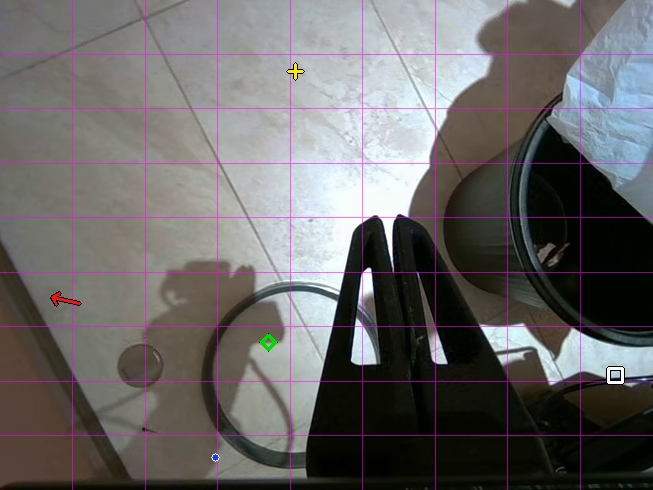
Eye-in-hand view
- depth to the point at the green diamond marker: 63 centimeters
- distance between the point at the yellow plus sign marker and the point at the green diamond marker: 39 centimeters
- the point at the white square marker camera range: 67 centimeters
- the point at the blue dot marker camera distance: 62 centimeters
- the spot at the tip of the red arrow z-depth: 61 centimeters
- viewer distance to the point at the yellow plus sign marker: 66 centimeters
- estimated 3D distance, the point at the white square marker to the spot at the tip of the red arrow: 83 centimeters
